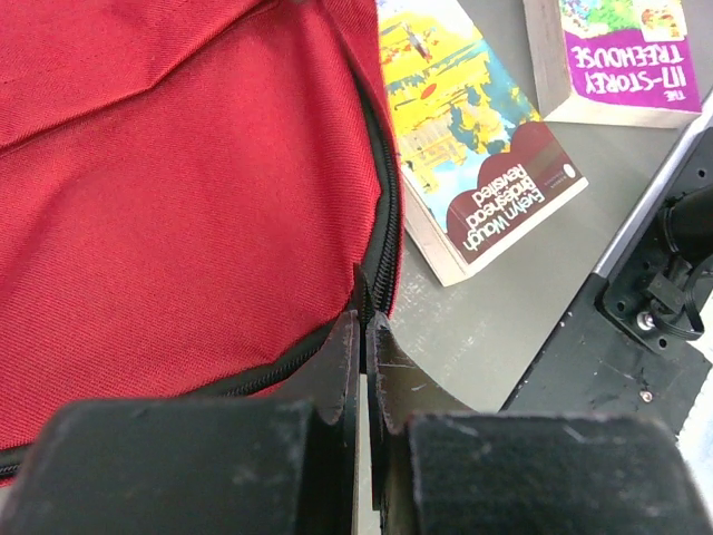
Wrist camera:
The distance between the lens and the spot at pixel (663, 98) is 33.4 centimetres.
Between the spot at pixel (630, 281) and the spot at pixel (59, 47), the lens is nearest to the spot at pixel (59, 47).
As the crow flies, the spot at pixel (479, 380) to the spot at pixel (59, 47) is 30.4 centimetres.
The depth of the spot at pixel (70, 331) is 17.7 centimetres.
